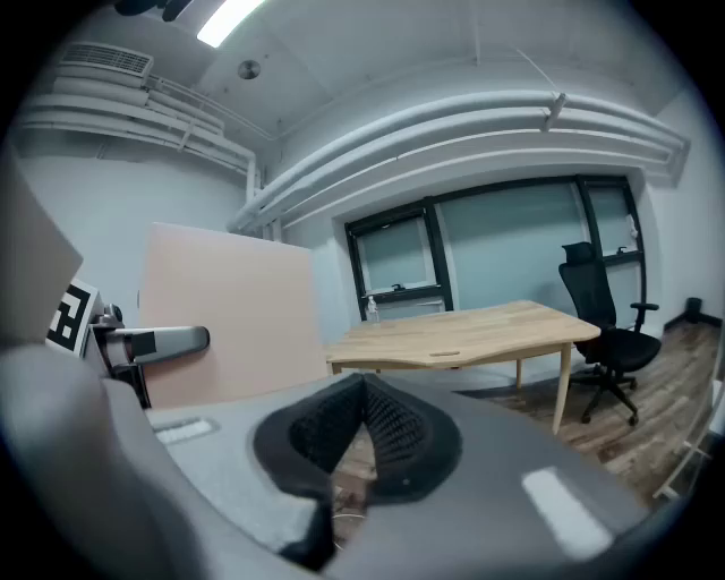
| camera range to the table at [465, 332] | 0.79 m |
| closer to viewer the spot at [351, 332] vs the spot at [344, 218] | the spot at [351, 332] |
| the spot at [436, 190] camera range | 1.38 m |
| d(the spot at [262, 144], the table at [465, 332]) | 3.11 m |
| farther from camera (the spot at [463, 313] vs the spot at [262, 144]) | the spot at [262, 144] |
